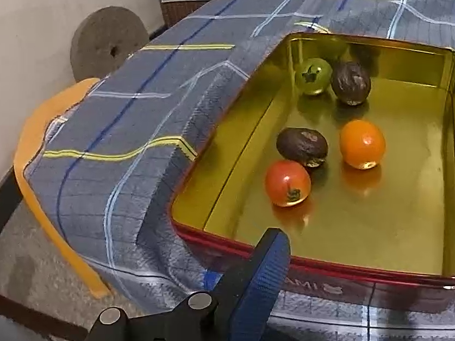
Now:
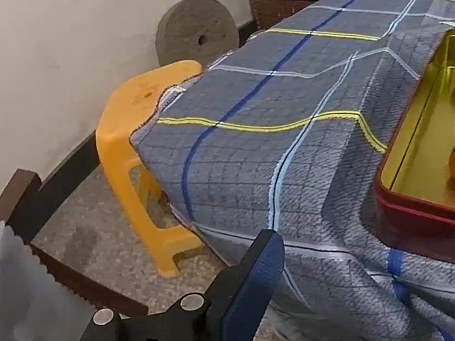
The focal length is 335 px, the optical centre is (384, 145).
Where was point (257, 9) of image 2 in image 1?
[168, 14]
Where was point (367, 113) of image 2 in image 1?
[191, 136]
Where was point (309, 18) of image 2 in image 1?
[182, 30]
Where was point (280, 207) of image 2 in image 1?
[111, 236]
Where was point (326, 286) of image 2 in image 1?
[152, 307]
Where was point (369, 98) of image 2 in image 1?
[195, 119]
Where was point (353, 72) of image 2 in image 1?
[193, 91]
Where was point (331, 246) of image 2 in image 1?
[145, 272]
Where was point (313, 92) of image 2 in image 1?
[160, 114]
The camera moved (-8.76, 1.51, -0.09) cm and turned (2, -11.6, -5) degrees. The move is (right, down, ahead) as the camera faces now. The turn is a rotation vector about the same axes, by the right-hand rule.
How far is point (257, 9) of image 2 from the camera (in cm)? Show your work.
In image 1: (168, 14)
Lens distortion: too large to triangulate
Depth by eye ≈ 166.9 cm
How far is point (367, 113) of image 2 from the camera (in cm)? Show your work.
In image 1: (191, 136)
Lens distortion: too large to triangulate
Depth by eye ≈ 25.6 cm
